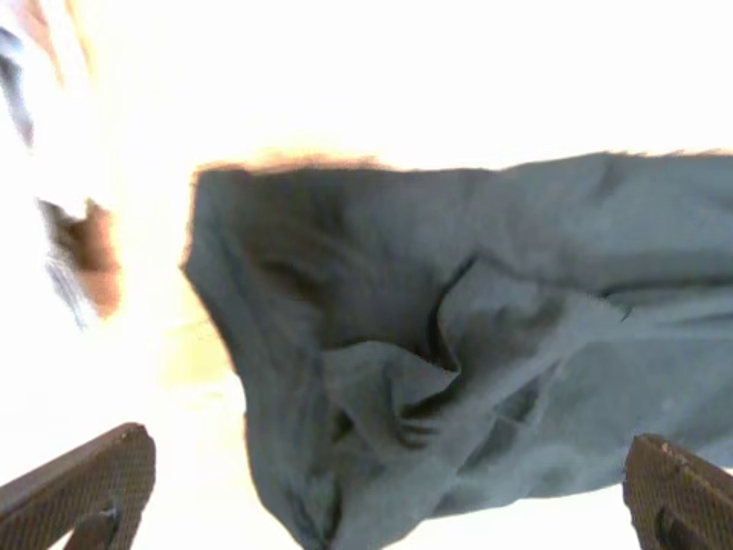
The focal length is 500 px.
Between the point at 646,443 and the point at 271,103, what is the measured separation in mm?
255

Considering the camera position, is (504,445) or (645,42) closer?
(645,42)

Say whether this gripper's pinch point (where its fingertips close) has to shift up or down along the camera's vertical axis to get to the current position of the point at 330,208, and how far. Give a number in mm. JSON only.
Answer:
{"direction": "up", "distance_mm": 73}

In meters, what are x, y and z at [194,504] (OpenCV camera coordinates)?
(-0.120, 0.161, 0.352)

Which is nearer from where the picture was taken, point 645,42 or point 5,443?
point 645,42

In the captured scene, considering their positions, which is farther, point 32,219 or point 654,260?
point 654,260

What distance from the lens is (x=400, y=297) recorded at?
0.301 metres

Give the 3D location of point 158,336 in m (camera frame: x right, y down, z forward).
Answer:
(-0.132, 0.039, 0.323)

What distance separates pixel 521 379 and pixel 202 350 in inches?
7.82

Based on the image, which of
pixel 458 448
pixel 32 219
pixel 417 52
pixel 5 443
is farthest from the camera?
pixel 5 443

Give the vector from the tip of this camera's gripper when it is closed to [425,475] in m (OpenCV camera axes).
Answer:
(0.031, 0.087, 0.201)

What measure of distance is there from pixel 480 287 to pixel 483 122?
9.4cm

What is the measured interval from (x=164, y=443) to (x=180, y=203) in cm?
16.4

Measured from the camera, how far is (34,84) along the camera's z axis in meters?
0.242

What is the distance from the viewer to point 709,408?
28.6cm

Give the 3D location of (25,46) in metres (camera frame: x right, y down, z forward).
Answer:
(-0.156, -0.105, 0.234)

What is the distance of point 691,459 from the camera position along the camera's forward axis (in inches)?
3.02

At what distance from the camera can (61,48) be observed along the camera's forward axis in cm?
27.2

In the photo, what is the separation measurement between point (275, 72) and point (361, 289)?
0.132m

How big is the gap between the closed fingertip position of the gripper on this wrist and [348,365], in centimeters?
20.5

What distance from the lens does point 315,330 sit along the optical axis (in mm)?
306

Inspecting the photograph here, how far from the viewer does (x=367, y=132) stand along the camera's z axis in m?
0.281

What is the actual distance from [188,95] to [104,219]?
92 millimetres

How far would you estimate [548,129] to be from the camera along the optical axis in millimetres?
272

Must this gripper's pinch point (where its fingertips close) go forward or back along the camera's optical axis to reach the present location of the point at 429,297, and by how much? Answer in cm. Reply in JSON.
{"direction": "forward", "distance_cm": 20.4}

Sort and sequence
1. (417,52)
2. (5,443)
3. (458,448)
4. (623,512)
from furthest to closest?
(5,443), (623,512), (458,448), (417,52)

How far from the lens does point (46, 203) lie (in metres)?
0.252
